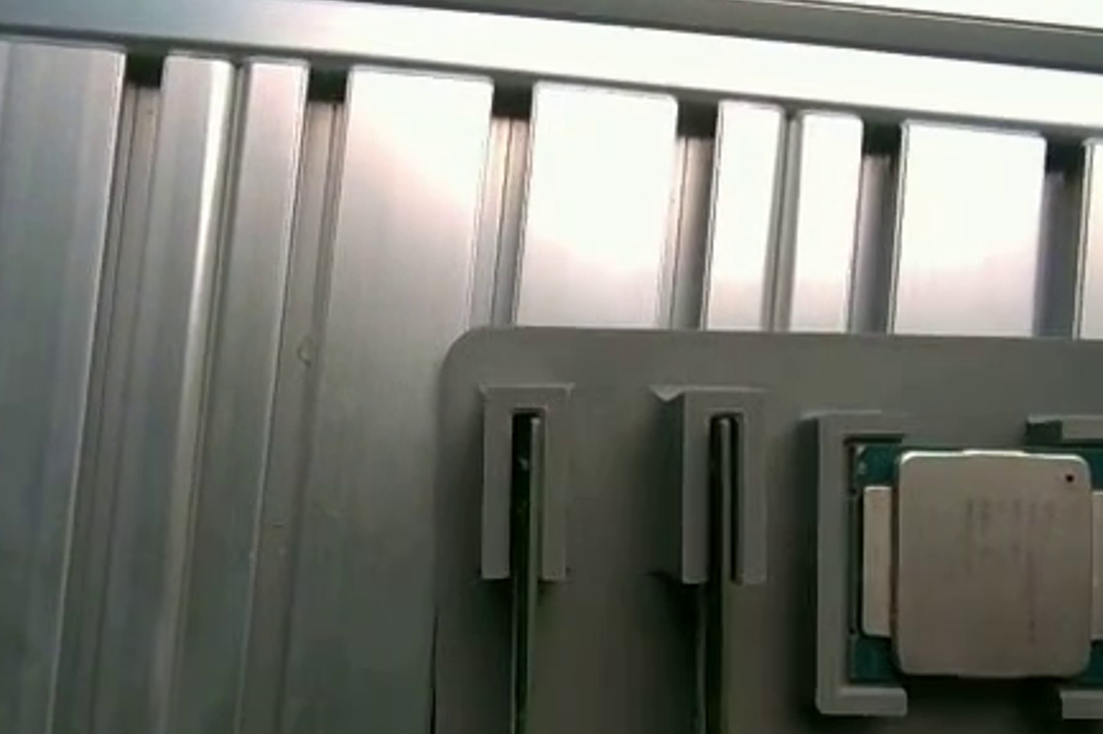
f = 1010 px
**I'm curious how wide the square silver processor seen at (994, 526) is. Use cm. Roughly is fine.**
roughly 4 cm

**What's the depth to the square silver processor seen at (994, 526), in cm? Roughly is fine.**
Maybe 19 cm.

